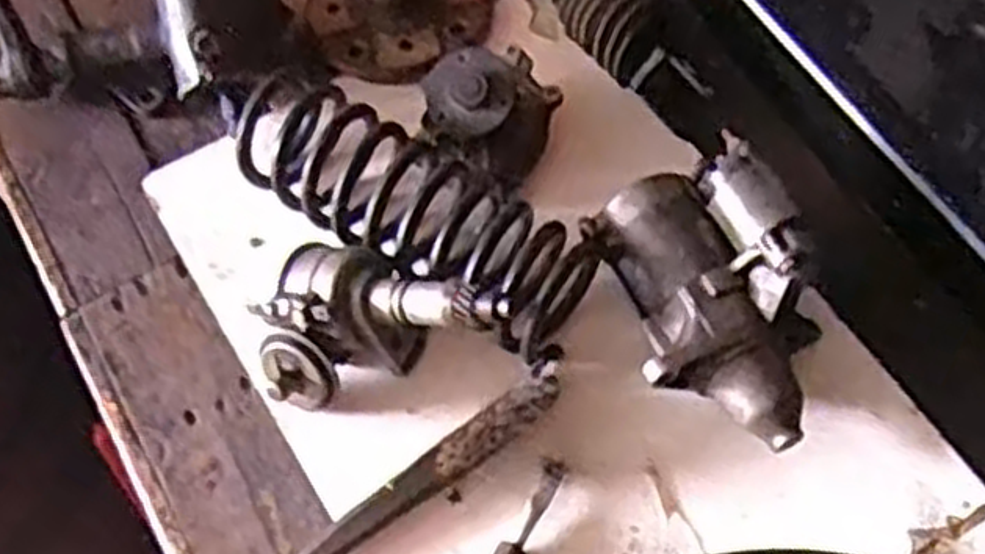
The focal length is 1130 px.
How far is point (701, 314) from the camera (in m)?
0.68
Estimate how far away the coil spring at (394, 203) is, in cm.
77.7
